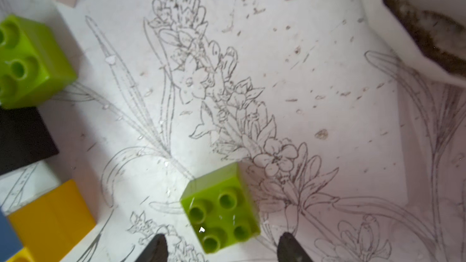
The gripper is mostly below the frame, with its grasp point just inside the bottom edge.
<question>camera view, up or down, to get the fingers pointed at the lime lego brick at x=218, y=203</question>
<answer>Up.</answer>
<question>Can you tell how far the lime lego brick at x=218, y=203 is from the camera (metres)?</question>
<answer>0.101 metres.</answer>
